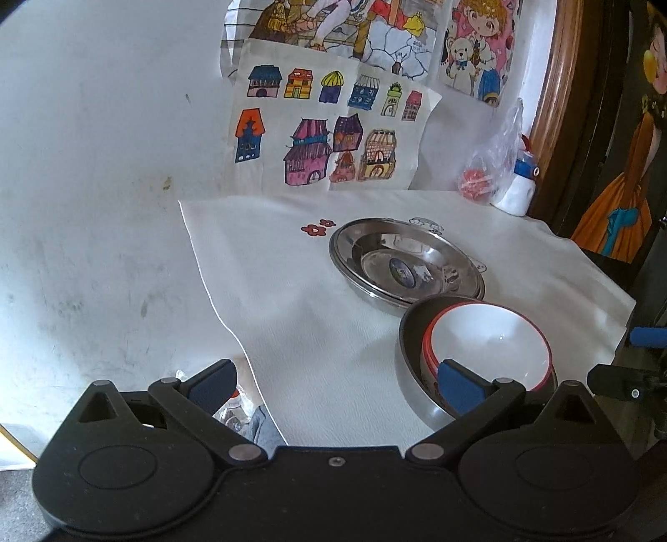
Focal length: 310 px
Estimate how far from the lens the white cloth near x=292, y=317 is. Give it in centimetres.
About 25.3 cm.
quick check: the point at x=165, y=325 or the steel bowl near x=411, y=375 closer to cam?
The steel bowl near x=411, y=375 is closer to the camera.
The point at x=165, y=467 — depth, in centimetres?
Maybe 4.7 cm.
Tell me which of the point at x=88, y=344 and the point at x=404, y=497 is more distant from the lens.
The more distant is the point at x=88, y=344.
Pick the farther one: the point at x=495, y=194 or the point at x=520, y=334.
That would be the point at x=495, y=194.
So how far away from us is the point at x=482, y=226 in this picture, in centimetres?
Approximately 53.2 cm.
